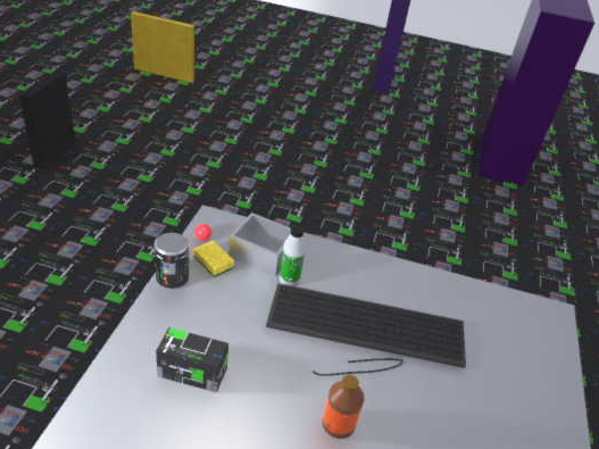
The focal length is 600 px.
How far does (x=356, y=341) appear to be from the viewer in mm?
1272

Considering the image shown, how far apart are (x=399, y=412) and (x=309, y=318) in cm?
27.5

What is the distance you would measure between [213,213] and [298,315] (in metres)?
0.42

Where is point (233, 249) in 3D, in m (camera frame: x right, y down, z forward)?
(-0.158, 0.060, 1.427)

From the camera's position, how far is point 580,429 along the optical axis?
1.18m

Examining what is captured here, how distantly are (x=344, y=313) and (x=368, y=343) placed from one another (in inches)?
3.68

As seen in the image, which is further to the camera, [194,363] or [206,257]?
[206,257]

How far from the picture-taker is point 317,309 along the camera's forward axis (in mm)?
1330

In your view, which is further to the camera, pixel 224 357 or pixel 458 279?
pixel 458 279

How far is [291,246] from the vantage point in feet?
4.35

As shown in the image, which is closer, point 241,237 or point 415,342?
point 415,342

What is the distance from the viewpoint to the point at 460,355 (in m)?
1.27

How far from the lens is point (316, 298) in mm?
1357

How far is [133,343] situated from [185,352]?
0.16 m

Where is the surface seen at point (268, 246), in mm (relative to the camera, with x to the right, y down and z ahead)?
(-77, 54, 1495)

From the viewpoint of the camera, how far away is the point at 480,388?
4.037 ft

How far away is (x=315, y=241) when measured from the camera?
153.4 cm

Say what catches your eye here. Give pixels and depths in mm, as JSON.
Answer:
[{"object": "sponge", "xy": [213, 258], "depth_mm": 1402}, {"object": "keyboard", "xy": [368, 325], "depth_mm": 1307}, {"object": "box", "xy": [192, 359], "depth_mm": 1104}, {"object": "bin", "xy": [261, 237], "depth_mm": 1506}]
